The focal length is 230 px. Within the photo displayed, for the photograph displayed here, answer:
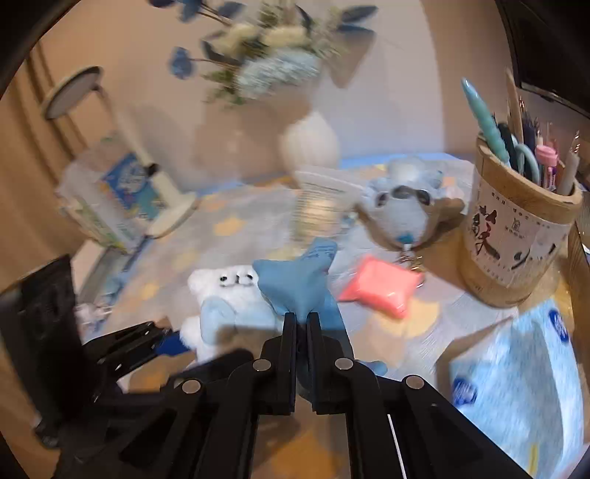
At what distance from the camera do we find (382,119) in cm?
30.4

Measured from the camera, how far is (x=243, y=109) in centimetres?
34.2

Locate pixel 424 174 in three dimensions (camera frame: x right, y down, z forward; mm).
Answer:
(135, -92, 203)

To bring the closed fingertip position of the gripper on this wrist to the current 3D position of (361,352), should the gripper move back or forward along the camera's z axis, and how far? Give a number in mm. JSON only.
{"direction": "forward", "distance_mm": 40}

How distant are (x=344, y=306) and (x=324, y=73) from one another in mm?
340

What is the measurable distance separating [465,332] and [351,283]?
11.2cm

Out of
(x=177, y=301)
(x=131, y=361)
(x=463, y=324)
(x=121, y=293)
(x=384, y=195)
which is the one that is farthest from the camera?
(x=121, y=293)

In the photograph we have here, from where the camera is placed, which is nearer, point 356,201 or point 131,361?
point 131,361

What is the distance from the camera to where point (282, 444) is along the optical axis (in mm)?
137

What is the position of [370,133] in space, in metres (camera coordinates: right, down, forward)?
(0.124, -0.218, 0.330)

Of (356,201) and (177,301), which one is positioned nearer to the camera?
(356,201)

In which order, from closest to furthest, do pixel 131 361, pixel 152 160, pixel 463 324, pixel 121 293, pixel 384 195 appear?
pixel 131 361 → pixel 463 324 → pixel 384 195 → pixel 121 293 → pixel 152 160

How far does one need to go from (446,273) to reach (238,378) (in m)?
0.197

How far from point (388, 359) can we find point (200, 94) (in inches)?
19.73

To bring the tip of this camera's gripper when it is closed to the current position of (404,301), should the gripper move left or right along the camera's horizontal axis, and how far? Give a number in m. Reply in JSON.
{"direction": "right", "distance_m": 0.083}

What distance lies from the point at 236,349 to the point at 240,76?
0.298m

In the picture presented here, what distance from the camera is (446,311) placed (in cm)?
16.0

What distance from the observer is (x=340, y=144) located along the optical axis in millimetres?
360

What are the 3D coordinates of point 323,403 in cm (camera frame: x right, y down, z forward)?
(0.8, 4.7, 6.4)

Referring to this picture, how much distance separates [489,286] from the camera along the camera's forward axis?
0.436 ft

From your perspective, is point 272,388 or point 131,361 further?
point 131,361

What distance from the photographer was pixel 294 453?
130 millimetres

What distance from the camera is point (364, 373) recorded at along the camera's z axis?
0.233 ft

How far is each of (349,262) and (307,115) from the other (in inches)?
8.04

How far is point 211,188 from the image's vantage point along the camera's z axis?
0.515m

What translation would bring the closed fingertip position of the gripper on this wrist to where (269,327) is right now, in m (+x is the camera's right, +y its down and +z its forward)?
(-0.019, 0.005, 0.008)

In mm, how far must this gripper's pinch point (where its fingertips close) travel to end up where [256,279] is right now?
49
